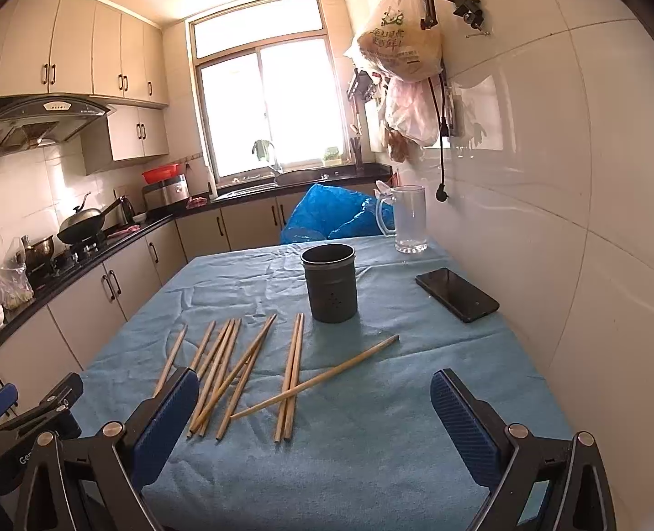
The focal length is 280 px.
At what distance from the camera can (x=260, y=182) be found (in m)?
2.12

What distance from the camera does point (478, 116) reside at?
515 millimetres

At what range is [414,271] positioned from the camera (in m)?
0.55

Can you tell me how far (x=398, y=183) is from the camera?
4.750ft

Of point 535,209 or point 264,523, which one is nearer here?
point 264,523

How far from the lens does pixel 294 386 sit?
0.942 ft

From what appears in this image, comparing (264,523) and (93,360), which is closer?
(264,523)

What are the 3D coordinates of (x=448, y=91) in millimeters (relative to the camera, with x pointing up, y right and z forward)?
(491, 341, 619)

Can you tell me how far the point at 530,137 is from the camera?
36.1 cm

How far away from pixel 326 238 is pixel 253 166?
4.971 ft

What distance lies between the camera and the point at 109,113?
3.643 feet

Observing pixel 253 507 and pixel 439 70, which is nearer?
pixel 253 507

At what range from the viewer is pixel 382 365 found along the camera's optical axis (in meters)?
0.32

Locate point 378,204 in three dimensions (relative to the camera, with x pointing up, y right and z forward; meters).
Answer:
(0.149, 0.124, 0.661)

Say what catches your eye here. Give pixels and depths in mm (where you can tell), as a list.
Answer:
- dark cylindrical utensil holder (329, 283): 395 mm
- clear glass mug (407, 219)
- black phone (457, 295): 430 mm
- blue plastic bag (329, 215): 1031 mm

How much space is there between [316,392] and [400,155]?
115.2 centimetres

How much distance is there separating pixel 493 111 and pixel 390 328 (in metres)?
0.50

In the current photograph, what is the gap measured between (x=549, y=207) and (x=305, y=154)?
2.05 metres
